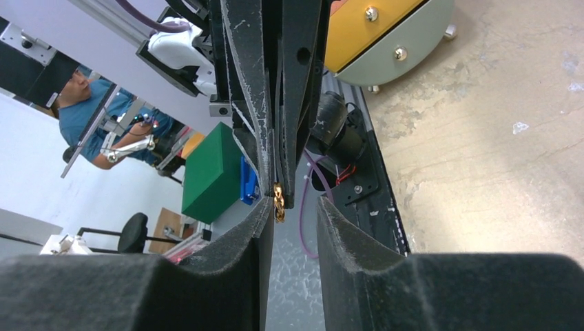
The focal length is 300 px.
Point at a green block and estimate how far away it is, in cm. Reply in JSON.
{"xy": [213, 161], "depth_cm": 76.4}
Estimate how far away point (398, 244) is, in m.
0.407
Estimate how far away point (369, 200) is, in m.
0.477
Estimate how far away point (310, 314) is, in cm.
45.3
